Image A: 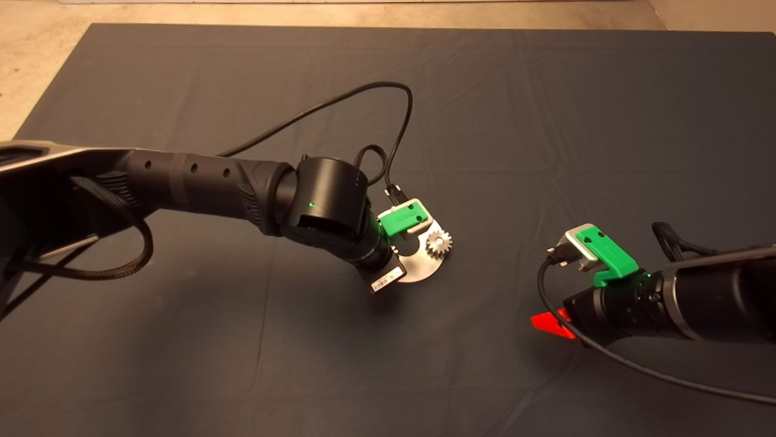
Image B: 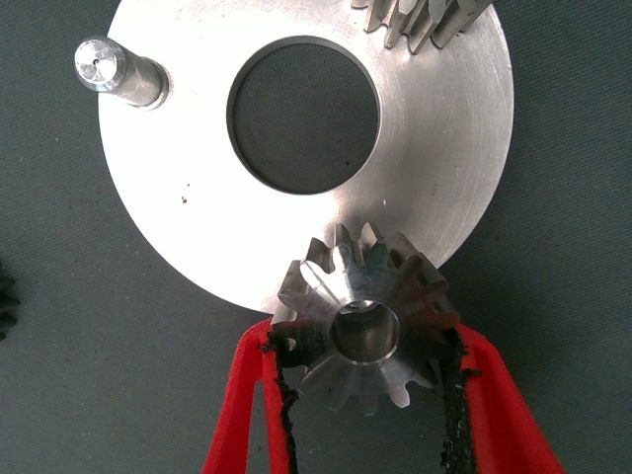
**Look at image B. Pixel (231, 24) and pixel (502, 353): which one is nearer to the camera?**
pixel (231, 24)

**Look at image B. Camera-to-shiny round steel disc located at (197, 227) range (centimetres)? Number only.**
13.4

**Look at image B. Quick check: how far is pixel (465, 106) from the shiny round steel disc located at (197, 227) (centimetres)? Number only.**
9.9

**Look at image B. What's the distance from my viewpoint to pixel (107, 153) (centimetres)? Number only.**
13.0

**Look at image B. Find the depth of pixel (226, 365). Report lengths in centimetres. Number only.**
14.6

